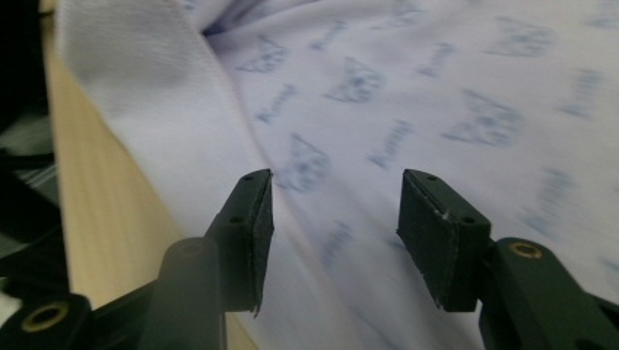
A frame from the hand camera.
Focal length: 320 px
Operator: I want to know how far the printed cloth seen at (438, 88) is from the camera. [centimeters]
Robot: 15.5 centimeters
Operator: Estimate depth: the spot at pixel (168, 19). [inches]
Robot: 6.9 inches
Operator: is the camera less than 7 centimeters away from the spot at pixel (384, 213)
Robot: no
